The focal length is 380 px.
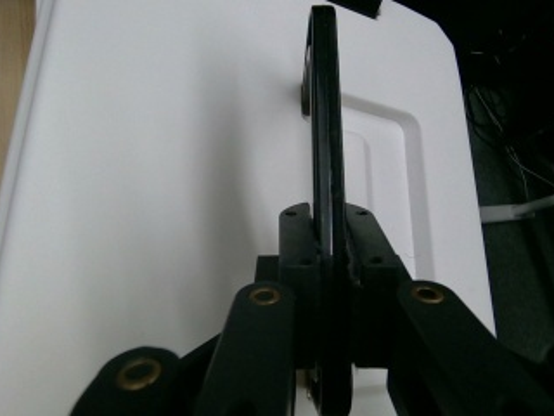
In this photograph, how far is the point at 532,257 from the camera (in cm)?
153.0

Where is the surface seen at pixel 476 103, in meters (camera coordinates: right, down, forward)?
(0.914, -0.479, 1.675)

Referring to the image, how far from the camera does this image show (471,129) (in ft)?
5.28

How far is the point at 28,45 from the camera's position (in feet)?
1.06

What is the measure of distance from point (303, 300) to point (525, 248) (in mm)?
1788

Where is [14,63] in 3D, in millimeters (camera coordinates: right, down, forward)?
(-215, -119, 316)

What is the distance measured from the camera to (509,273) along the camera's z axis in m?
1.45

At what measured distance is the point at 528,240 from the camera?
1.55 metres

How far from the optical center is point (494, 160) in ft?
5.34

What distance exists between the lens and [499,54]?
5.626ft

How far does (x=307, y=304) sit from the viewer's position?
0.261 ft

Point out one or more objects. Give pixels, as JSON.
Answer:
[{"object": "thin black handle", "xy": [322, 122]}]
